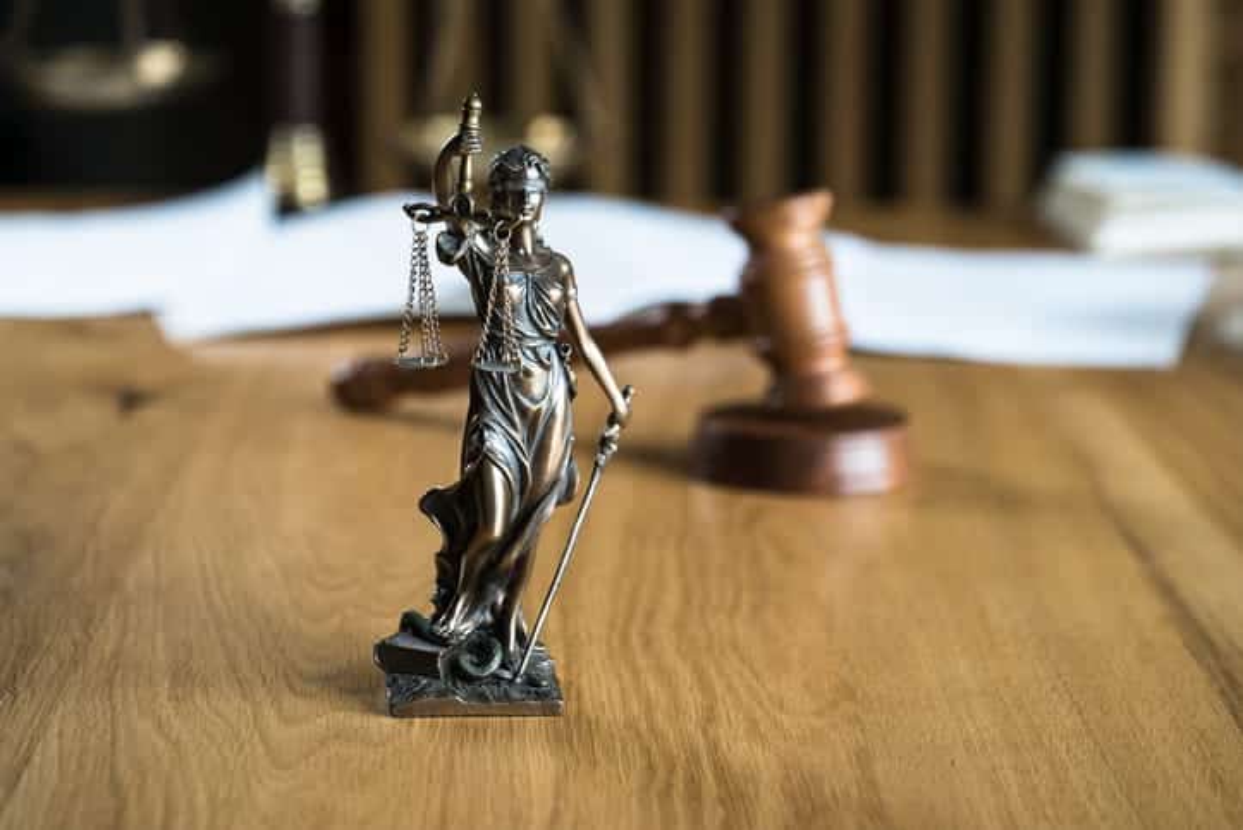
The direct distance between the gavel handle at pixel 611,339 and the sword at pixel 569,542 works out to 40 centimeters.
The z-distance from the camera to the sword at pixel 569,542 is 85 centimeters.
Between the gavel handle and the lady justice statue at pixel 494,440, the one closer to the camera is the lady justice statue.
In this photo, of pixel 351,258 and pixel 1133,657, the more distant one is pixel 351,258.
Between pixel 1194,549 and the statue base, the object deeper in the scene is pixel 1194,549.
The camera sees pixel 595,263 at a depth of 145 centimeters.
